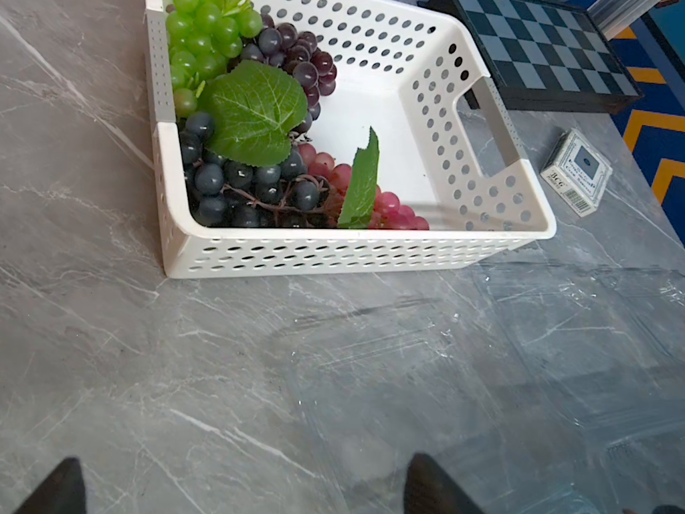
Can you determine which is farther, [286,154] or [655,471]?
[655,471]

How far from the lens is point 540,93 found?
57.8 centimetres

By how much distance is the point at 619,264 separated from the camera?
22.22 inches

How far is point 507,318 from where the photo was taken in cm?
43.7

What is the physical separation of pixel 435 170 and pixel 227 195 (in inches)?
9.15

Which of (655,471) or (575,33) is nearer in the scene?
(655,471)

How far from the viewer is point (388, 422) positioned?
33.1cm

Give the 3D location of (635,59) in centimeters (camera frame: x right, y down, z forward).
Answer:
(42.6, -28.2, 76.5)

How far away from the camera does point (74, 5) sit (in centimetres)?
31.3

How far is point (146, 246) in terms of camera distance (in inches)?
10.92

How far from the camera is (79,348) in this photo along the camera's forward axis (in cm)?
23.5

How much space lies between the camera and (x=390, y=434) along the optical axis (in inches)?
12.93

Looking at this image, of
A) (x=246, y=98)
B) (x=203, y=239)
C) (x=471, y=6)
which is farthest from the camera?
(x=471, y=6)

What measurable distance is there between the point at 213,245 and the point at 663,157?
732 millimetres

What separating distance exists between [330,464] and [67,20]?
0.36 m

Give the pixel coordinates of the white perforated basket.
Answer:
[350,253]

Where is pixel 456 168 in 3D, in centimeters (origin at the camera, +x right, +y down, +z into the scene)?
(9.7, -7.6, 43.2)

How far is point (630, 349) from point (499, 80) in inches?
11.20
